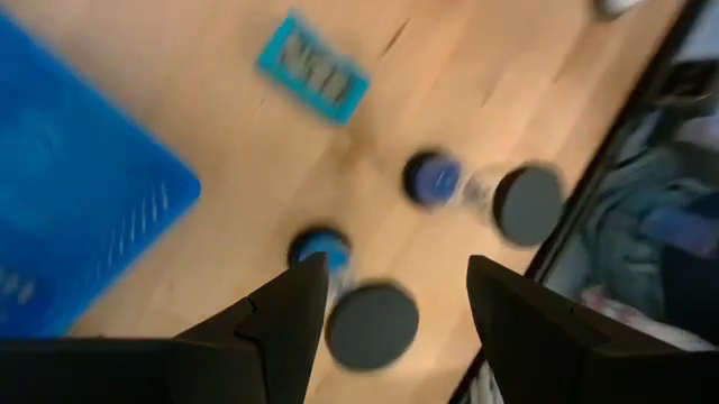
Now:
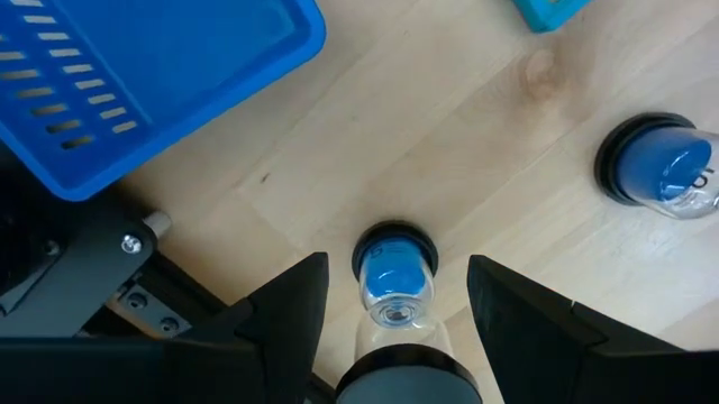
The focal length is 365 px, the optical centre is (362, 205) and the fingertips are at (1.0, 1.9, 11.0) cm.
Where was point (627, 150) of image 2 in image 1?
[416, 176]
